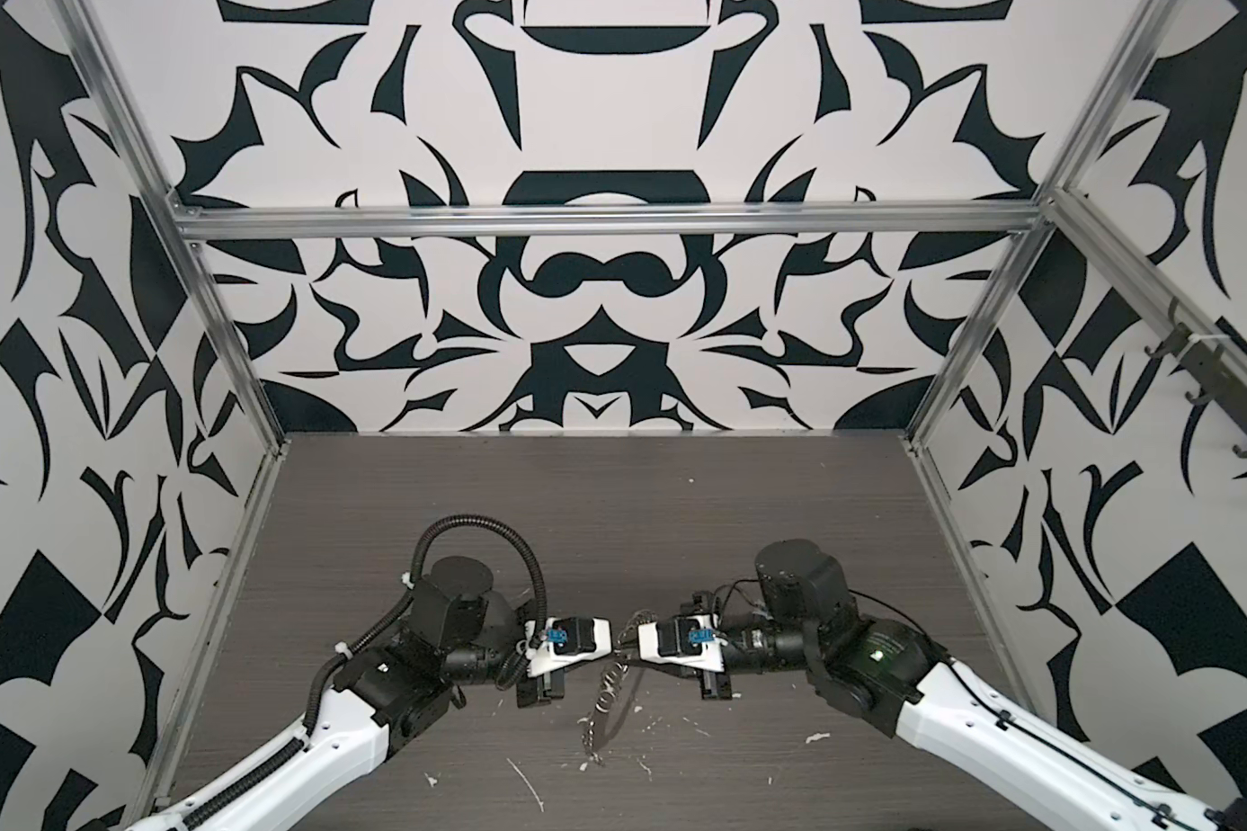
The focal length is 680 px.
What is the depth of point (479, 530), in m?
0.545
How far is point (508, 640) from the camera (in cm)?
65.3
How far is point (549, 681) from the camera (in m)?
0.652
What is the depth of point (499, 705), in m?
0.914
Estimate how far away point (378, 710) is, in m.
0.547
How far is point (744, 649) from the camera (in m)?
0.620
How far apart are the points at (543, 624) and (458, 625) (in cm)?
7.5
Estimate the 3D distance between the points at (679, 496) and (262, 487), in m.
0.740
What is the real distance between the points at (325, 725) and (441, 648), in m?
0.110
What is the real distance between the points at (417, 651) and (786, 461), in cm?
86.2
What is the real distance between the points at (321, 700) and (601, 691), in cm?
29.0
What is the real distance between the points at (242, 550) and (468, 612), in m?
0.704
